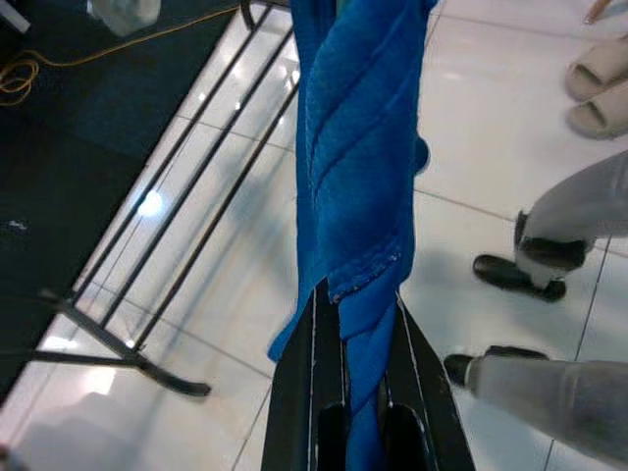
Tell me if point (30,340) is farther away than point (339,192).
Yes

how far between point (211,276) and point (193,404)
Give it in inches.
A string stretched from point (211,276) to point (193,404) would measure 10.9 in.

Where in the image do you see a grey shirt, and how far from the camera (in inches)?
I can't see the grey shirt here.

